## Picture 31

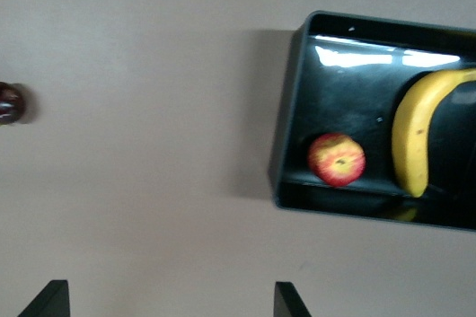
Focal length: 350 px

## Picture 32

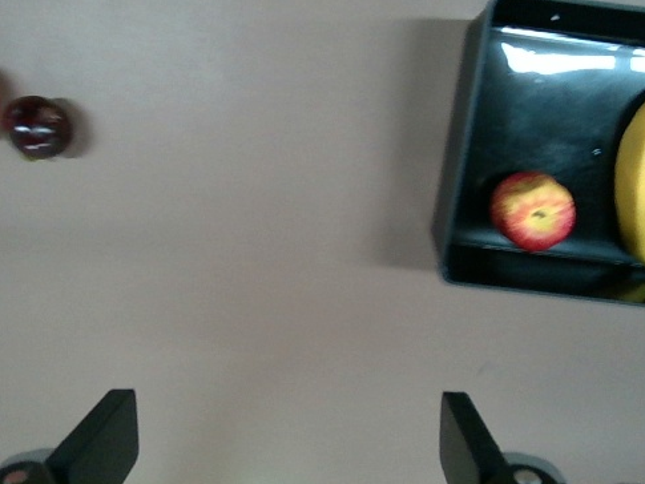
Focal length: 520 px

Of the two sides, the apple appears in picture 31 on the right.
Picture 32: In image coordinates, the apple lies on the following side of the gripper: right.
